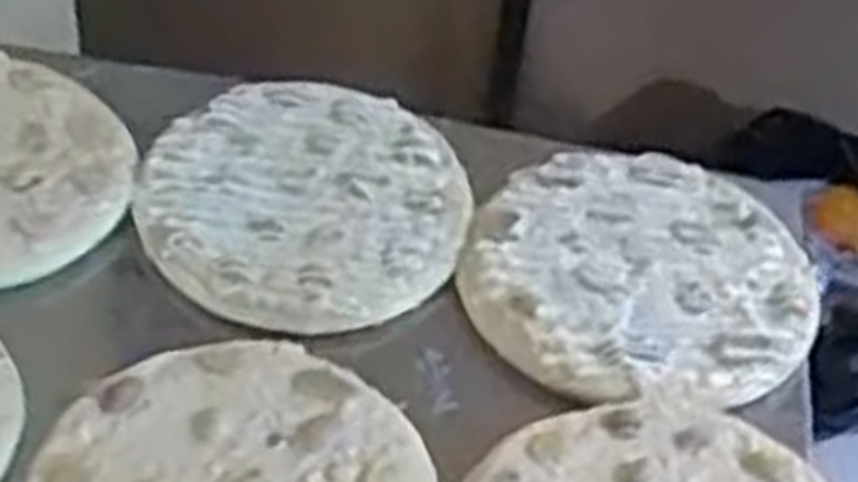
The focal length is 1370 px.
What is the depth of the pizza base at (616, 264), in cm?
80.9
